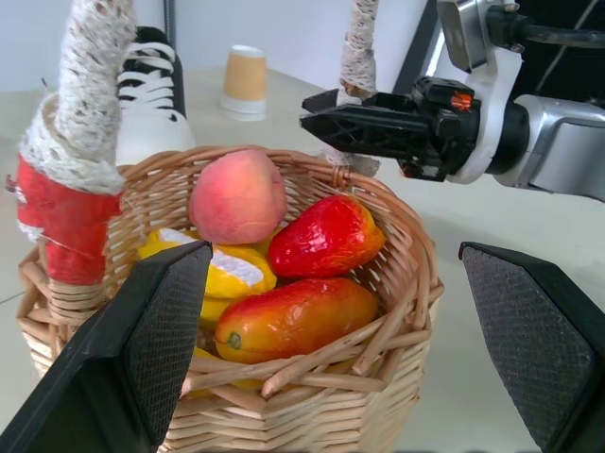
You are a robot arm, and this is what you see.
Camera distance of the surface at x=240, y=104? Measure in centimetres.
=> 56.3 cm, roughly.
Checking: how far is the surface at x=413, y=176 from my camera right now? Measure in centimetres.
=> The camera is 24.1 cm from the surface at x=413, y=176.
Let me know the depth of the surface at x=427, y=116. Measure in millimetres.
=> Roughly 208 mm from the viewpoint.
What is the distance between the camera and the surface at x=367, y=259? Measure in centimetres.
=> 23.2 cm.
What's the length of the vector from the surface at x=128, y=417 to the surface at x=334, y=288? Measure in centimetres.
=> ~15.4 cm
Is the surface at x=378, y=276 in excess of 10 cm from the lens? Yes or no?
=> Yes
